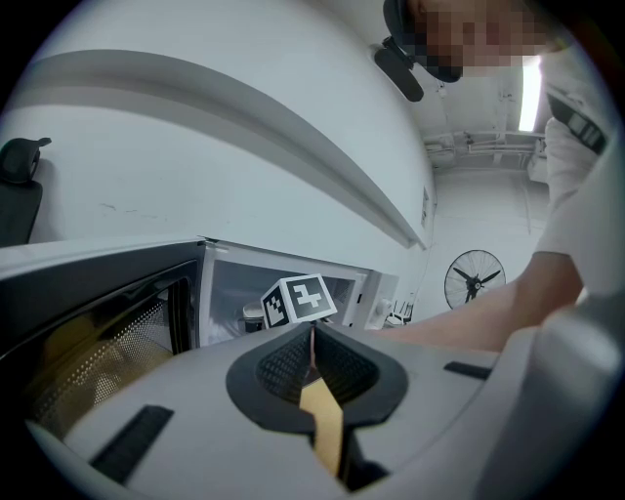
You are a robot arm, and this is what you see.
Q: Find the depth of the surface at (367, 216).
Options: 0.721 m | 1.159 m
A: 1.159 m
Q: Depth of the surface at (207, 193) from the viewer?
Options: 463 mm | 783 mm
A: 463 mm
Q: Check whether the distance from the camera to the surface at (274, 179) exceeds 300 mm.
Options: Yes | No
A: Yes
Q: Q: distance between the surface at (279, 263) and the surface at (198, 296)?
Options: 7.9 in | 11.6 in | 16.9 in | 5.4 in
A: 5.4 in
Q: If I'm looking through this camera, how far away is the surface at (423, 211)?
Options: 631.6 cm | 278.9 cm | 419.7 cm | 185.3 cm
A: 185.3 cm
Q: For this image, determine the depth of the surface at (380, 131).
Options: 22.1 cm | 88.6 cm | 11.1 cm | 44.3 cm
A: 88.6 cm
